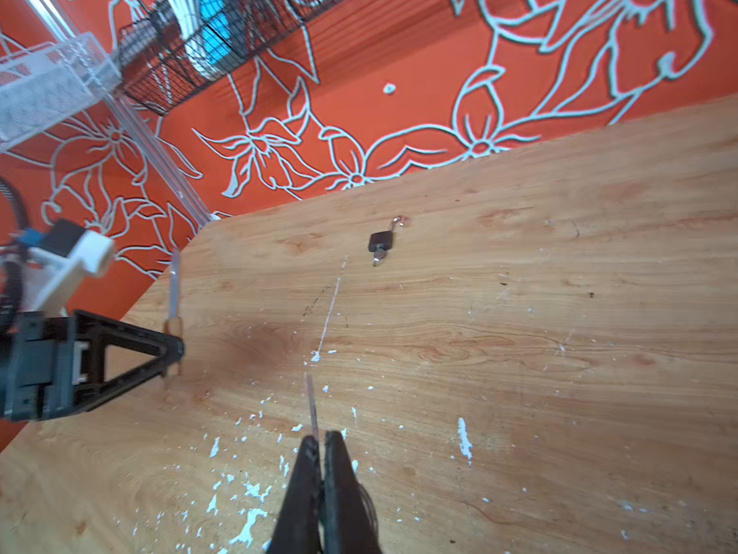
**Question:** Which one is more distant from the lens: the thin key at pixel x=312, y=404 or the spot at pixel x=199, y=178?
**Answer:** spot at pixel x=199, y=178

